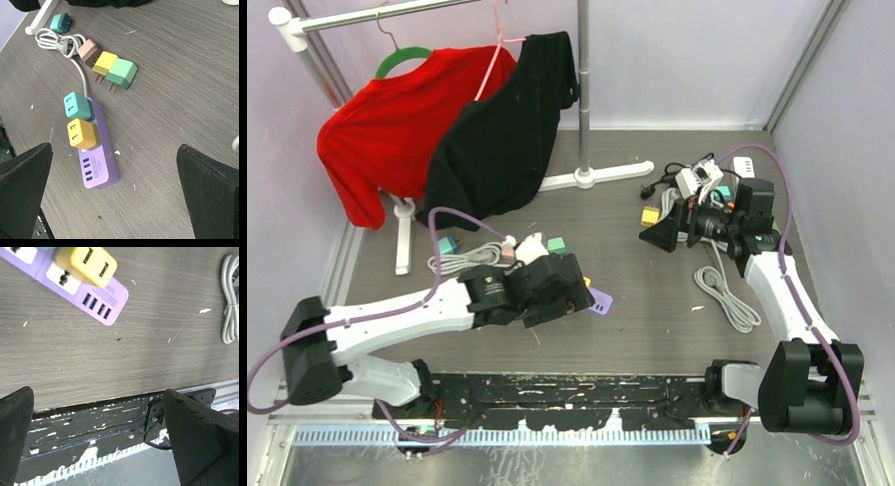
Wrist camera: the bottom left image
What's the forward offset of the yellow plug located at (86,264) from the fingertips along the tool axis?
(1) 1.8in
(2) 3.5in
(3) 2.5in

(2)

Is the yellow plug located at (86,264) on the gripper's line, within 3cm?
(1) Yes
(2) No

(2)

